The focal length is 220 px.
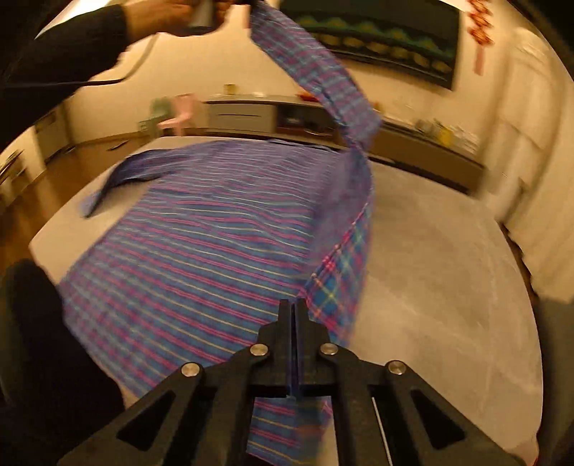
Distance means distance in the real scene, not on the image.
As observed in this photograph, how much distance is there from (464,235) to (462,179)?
127.7 cm

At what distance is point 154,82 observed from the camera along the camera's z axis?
180.5 centimetres

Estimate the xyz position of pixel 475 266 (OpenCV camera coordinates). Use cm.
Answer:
(44.9, 4.8, 38.5)

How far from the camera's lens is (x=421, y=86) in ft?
3.744

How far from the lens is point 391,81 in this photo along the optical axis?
4.037 ft

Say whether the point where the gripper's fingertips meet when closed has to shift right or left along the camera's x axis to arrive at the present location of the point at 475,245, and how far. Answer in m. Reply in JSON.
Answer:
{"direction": "right", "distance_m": 0.506}

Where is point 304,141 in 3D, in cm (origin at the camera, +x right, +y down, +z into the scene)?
(13.5, -86.7, 166.3)

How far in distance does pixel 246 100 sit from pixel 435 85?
1.598m

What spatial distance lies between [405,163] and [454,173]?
42.3cm

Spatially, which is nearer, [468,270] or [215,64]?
[468,270]

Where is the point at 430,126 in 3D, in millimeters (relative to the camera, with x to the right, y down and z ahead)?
(1133, -960, 1287)

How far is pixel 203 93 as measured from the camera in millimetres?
1830

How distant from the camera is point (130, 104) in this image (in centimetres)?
210.5

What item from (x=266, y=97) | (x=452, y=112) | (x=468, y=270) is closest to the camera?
(x=468, y=270)

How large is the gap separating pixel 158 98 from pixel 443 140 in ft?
10.360

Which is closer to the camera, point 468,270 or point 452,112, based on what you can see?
point 468,270

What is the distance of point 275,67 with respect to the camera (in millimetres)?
1481

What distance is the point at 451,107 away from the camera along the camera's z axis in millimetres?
1120

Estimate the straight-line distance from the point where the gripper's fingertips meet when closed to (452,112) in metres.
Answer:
2.014

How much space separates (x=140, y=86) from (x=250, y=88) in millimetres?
1778

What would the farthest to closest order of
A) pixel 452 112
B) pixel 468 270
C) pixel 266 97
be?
pixel 266 97
pixel 452 112
pixel 468 270

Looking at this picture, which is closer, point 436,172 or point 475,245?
point 475,245

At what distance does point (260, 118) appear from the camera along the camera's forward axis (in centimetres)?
166.6

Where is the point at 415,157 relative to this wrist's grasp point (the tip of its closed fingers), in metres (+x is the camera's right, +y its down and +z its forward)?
(0.947, -0.699, 1.208)

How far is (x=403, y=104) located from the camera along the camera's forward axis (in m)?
1.328

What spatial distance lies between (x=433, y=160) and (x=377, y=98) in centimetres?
67.7
